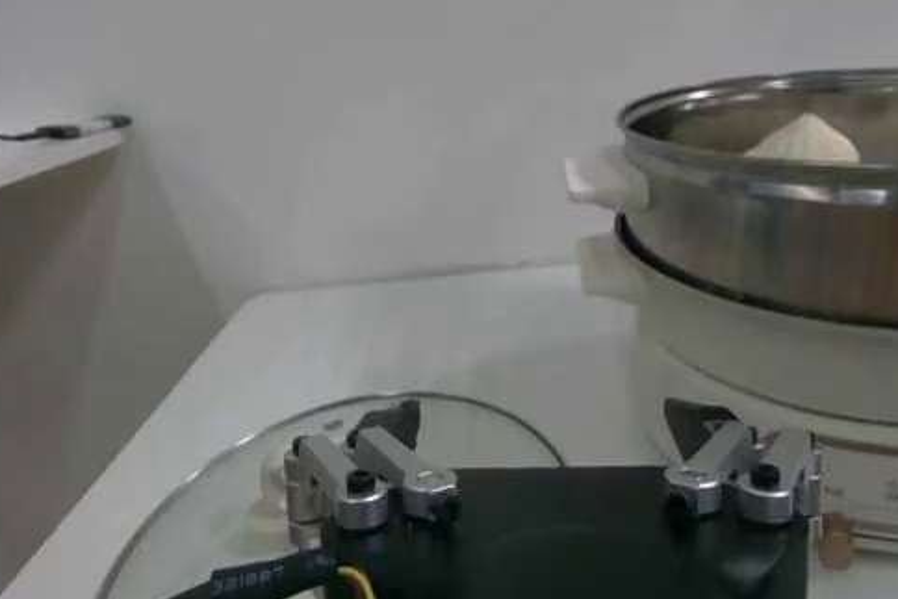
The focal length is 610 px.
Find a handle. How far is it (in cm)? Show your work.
Position in the image: (603, 178)
Edges: (566, 178), (646, 178)
Span in pixels = 646 - 566 = 80 px
Physical span: about 4.9 cm
Depth = focal length * physical span / span in pixels = 610 * 4.9 / 80 = 37.4 cm
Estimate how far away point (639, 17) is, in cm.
63.0
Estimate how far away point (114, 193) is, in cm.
68.9
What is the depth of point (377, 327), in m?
0.628
